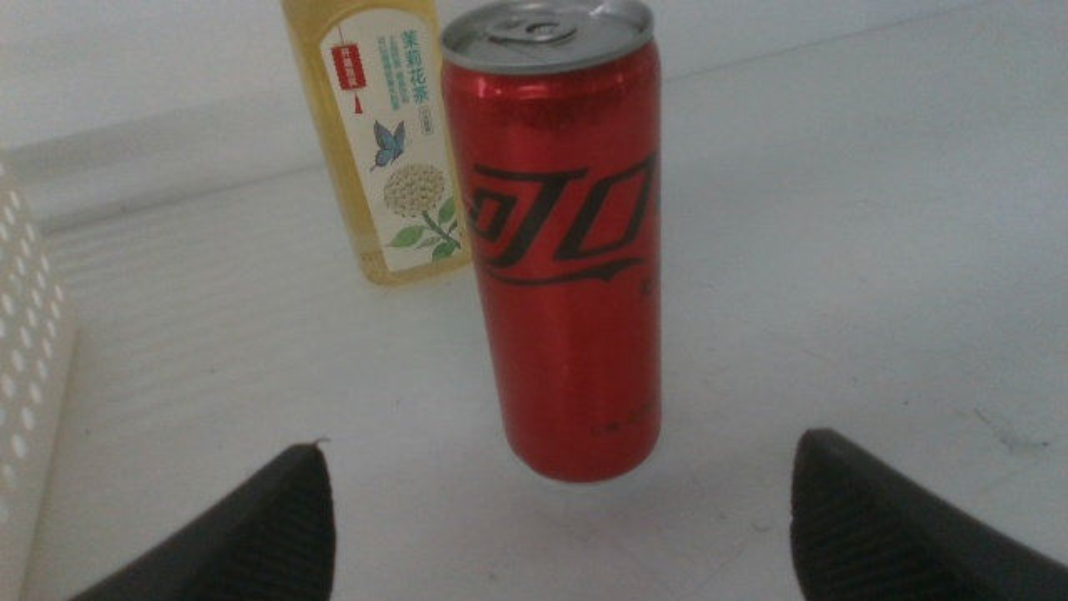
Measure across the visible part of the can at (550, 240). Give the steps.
True size ≈ 5.2 cm
Opposite edges: (470, 241), (659, 240)
Apparent size = sqrt((659 - 470)^2 + (241 - 240)^2) = 189 px
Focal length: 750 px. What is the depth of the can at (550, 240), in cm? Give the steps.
Distance from the camera = focal length * true size / apparent size = 750 * 5.2 / 189 = 20.6 cm
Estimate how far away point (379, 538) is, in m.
0.248
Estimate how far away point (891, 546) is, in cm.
8.9
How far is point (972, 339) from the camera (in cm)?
29.6
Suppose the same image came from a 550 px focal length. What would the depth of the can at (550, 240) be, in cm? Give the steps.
Distance from the camera = focal length * true size / apparent size = 550 * 5.2 / 189 = 15.1 cm
